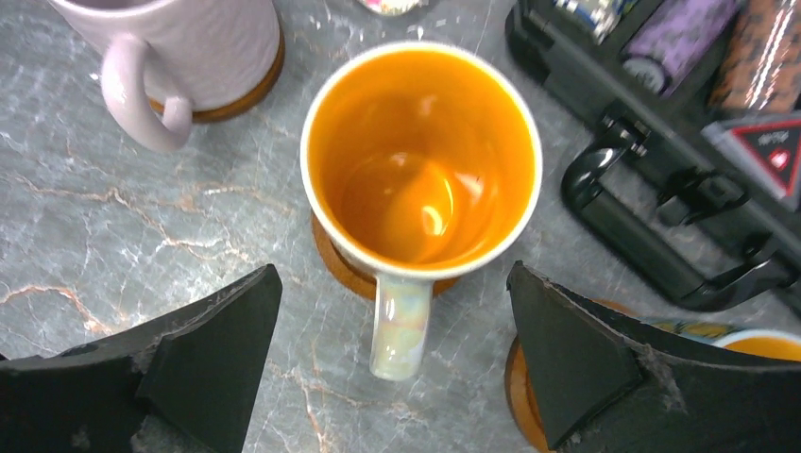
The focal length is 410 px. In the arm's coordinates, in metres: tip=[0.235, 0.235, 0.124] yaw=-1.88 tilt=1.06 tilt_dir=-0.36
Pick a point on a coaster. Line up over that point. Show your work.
Coaster: at (354, 280)
Spot straight below the gripper: (394, 273)
Error right in the image ≈ -0.017 m
Error up in the image ≈ 0.001 m
Image right, in the arm's axes = (cos(yaw), sin(yaw)) = (cos(-1.88), sin(-1.88)) = (-0.304, -0.953)
Image up, in the arm's axes = (-sin(yaw), cos(yaw)) = (0.953, -0.304)
Move = error right × image right + error up × image up = -0.017 × (-0.304, -0.953) + 0.001 × (0.953, -0.304) = (0.006, 0.016) m
Target = tip + move = (0.235, 0.235) + (0.006, 0.016) = (0.241, 0.251) m
Distance to move = √(0.006² + 0.016²) = 0.017 m
Lined up before the move (within 0.02 m)? 0.017 < 0.02, so yes
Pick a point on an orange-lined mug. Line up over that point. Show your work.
Orange-lined mug: at (421, 150)
Spot straight below the gripper: (394, 273)
Error right in the image ≈ 0.023 m
Error up in the image ≈ 0.080 m
Image right, in the arm's axes = (cos(yaw), sin(yaw)) = (cos(-1.88), sin(-1.88)) = (-0.304, -0.953)
Image up, in the arm's axes = (-sin(yaw), cos(yaw)) = (0.953, -0.304)
Move = error right × image right + error up × image up = 0.023 × (-0.304, -0.953) + 0.080 × (0.953, -0.304) = (0.069, -0.046) m
Target = tip + move = (0.235, 0.235) + (0.069, -0.046) = (0.304, 0.189) m
Distance to move = √(0.069² + (-0.046)²) = 0.083 m
Lined up before the move (within 0.02 m)? 0.083 ≥ 0.02, so no
